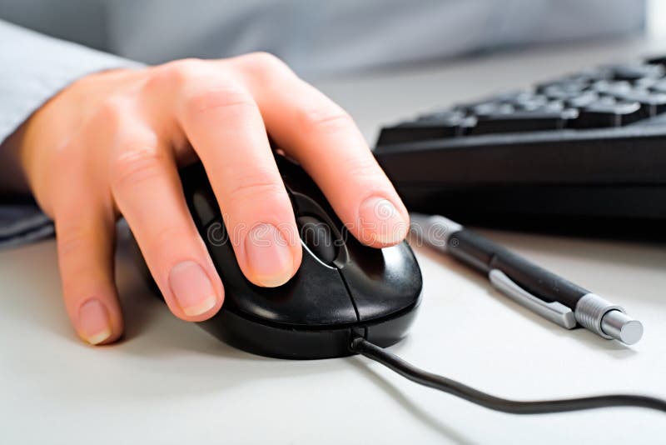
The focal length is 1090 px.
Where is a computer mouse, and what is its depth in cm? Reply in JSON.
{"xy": [317, 287], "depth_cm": 29.6}
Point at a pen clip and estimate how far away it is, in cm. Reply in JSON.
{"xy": [533, 301], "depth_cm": 31.7}
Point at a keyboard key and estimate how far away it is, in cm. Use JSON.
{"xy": [521, 122], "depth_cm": 37.6}
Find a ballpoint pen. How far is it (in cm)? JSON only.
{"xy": [529, 282], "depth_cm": 32.1}
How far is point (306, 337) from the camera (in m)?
0.292
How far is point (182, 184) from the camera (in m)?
0.332
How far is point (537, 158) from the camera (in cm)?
36.0
